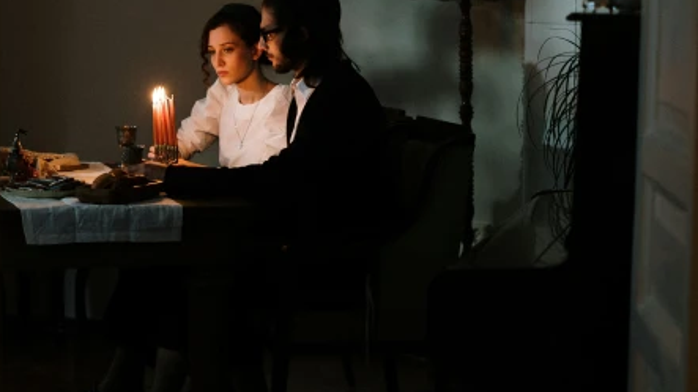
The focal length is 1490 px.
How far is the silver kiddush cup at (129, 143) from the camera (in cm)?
422.3
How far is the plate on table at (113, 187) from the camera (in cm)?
380.3
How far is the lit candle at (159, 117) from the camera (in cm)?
425.0
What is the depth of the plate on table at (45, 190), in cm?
390.8
